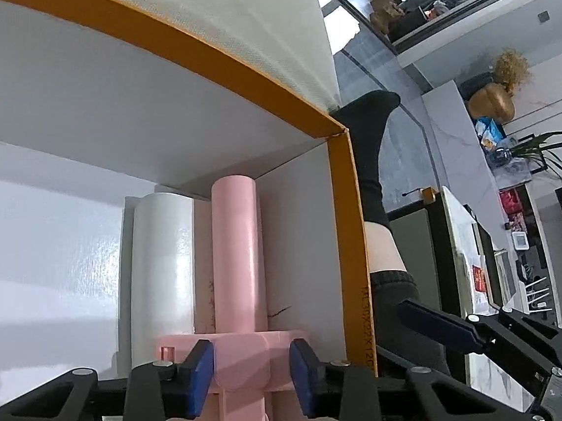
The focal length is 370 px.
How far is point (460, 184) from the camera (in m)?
1.99
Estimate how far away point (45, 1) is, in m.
0.08
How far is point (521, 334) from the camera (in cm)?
17.0
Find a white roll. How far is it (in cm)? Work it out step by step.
Location: (163, 237)
Edges: (131, 280), (206, 281)
Size in the image = √((206 - 131)² + (281 - 280)²) = 75 px
Real size ≈ 4.0 cm
Depth = focal length · real size / size in the image = 370 · 4.0 / 75 = 19.7 cm
